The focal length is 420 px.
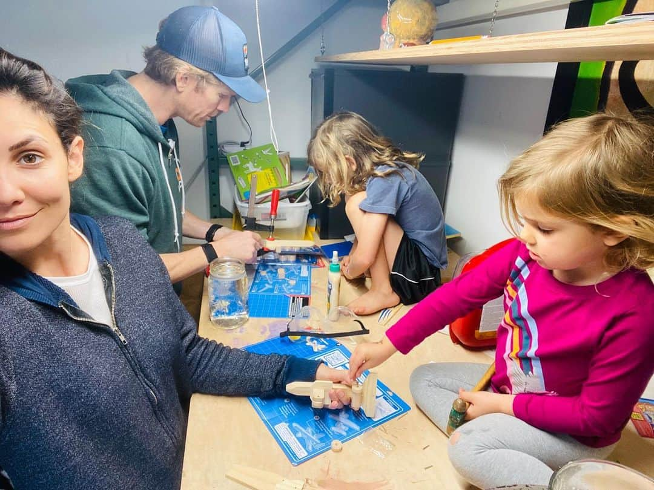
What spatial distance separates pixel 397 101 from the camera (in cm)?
148

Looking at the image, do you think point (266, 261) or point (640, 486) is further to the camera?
point (266, 261)

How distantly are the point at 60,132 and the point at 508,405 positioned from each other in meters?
0.85

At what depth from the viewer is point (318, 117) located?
162 centimetres

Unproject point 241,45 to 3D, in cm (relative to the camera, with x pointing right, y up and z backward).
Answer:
(-25, 58, -122)

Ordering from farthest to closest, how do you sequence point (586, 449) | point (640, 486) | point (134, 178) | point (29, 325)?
point (134, 178) > point (586, 449) > point (29, 325) > point (640, 486)

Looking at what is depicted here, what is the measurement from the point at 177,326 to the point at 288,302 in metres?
0.38

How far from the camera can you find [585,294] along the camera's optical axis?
0.64 metres

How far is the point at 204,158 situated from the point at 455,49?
1.36m

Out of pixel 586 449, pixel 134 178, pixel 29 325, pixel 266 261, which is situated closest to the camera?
pixel 29 325

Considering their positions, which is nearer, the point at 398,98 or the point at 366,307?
the point at 366,307

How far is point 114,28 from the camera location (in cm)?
160

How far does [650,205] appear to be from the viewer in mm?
565

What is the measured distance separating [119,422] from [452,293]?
64cm

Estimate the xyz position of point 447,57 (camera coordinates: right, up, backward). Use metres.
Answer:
(0.26, 0.41, -0.92)

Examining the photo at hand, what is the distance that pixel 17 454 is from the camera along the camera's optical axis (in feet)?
1.92

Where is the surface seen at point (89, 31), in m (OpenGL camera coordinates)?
(-0.90, 0.81, -1.58)

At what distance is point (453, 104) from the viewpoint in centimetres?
155

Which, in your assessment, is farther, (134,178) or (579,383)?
(134,178)

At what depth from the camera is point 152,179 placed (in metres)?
1.12

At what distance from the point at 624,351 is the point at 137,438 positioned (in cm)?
77

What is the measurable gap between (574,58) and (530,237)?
17.8 inches

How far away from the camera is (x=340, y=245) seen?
1.58 metres
